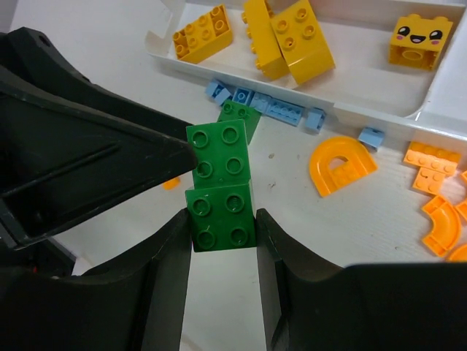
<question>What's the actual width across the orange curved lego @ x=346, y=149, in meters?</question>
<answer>0.047 meters</answer>
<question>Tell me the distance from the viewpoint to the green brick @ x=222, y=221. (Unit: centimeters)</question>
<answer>13.9 centimeters</answer>
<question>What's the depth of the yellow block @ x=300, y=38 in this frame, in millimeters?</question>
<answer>215 millimeters</answer>
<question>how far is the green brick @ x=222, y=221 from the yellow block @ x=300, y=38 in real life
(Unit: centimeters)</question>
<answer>15.6 centimeters</answer>
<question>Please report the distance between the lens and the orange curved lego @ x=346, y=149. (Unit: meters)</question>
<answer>0.228 meters</answer>
